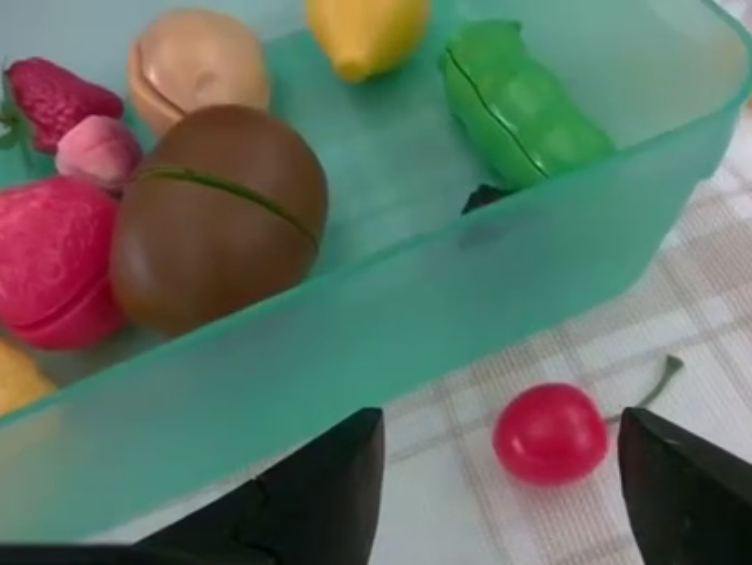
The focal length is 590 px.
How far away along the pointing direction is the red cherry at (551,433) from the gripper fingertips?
About 1.9 cm, forward only.
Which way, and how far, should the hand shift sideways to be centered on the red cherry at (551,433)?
Looks like 1.2 cm right.
